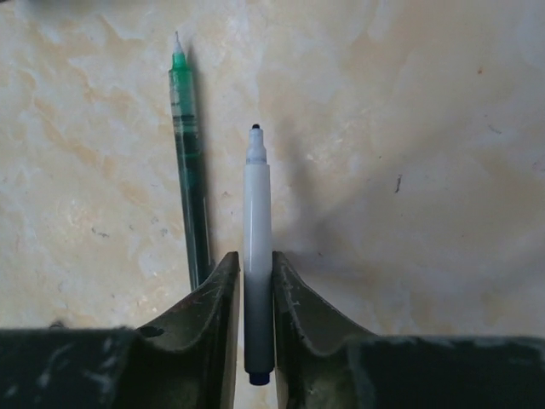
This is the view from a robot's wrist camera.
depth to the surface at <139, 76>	6.2 in.
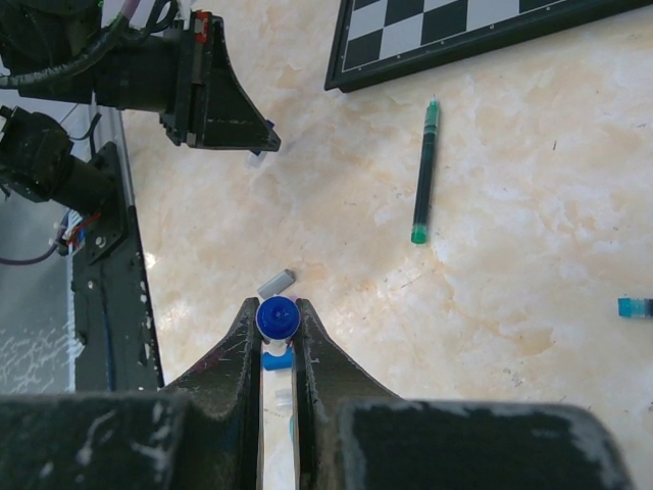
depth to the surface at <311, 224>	14.6 in.
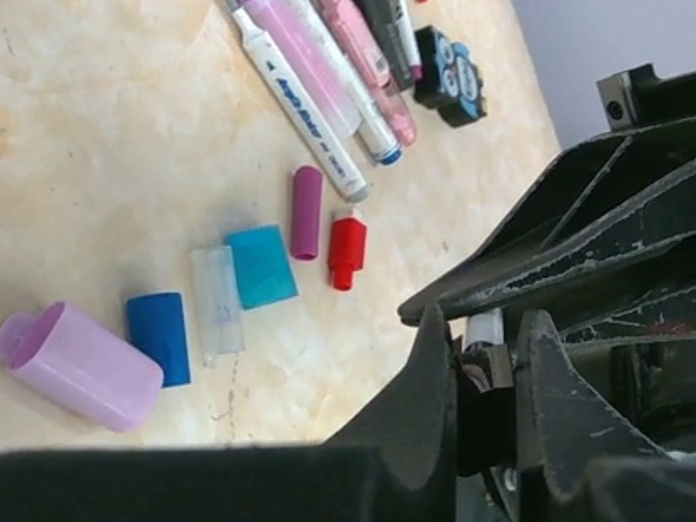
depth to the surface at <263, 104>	13.2 in.
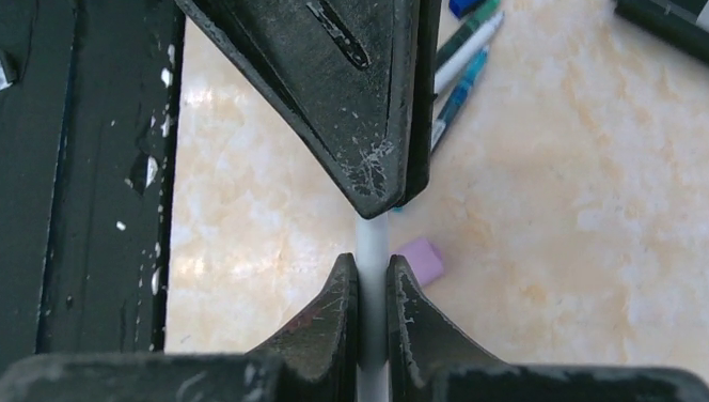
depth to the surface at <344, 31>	4.2 in.
